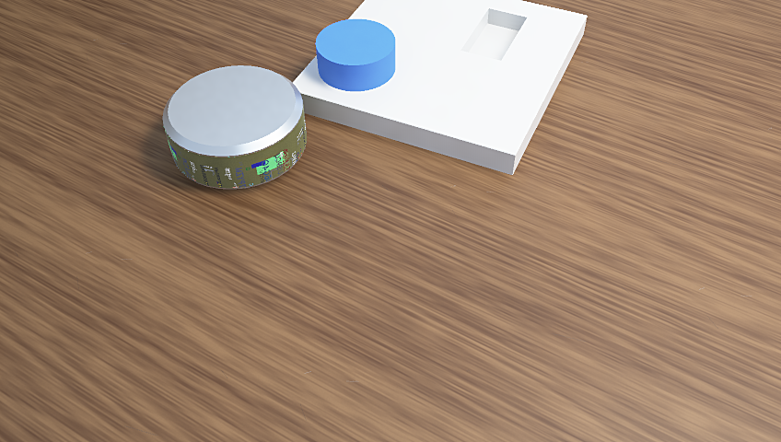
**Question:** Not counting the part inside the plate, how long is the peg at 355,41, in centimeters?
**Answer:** 2.1

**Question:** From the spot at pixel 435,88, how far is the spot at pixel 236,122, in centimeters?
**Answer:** 13.3

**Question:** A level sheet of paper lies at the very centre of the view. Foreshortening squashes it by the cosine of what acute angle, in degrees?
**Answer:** 42

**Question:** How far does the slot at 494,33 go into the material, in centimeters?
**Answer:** 1.3

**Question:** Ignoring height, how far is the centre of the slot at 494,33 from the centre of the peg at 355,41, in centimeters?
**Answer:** 10.4

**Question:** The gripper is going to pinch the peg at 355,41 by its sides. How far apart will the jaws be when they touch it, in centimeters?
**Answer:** 5.3

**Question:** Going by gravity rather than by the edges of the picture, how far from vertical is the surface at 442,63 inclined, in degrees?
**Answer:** 90

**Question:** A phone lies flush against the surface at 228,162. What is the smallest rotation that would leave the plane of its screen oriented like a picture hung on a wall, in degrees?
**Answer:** 0

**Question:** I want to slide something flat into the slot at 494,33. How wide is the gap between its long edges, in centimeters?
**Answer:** 3.0

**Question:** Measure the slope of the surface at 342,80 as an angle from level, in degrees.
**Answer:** 90

